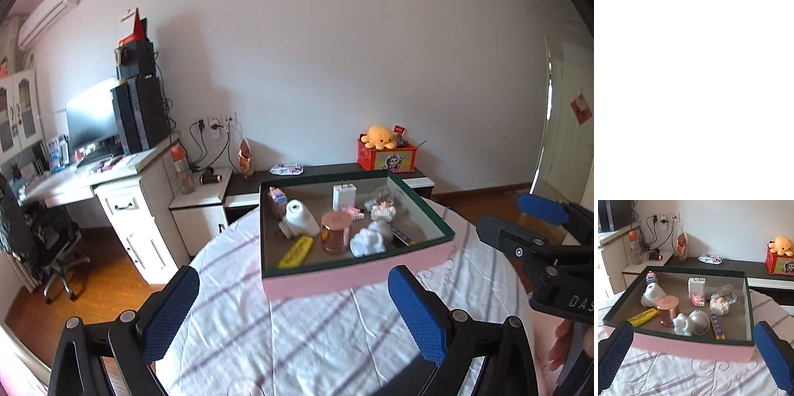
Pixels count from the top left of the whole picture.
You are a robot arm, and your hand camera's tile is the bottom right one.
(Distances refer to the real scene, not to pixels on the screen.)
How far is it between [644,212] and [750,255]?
0.987m

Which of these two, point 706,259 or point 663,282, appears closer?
point 663,282

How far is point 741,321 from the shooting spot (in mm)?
357

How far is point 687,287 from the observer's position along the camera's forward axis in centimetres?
47.3

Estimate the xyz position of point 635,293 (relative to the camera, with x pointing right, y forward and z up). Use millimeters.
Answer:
(-153, 406, 10)

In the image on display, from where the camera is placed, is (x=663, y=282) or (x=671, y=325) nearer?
(x=671, y=325)

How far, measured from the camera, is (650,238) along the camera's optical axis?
1.379 meters

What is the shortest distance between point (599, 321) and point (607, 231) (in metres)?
0.990

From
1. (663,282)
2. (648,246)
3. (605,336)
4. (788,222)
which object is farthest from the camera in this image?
(648,246)

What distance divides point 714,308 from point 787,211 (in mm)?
1174

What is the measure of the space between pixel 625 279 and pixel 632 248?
0.256 metres

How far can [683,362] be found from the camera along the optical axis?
28.5cm

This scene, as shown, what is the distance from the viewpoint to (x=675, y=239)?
4.452 feet

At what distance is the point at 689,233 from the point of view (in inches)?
51.60

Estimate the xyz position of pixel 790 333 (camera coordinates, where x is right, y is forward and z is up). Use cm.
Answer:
(20.5, 31.9, -8.2)

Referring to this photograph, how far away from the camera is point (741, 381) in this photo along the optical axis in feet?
0.812

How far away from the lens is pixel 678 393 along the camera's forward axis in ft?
0.774

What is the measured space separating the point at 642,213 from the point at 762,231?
1.029 meters

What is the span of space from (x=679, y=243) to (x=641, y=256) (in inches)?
12.68

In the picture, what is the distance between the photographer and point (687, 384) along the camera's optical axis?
0.817 feet

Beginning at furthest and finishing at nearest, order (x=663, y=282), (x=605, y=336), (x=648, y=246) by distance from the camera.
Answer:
(x=648, y=246) → (x=663, y=282) → (x=605, y=336)

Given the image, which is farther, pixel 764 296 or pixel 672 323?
pixel 764 296

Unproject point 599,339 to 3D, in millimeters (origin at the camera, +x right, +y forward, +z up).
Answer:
(-207, 315, -97)
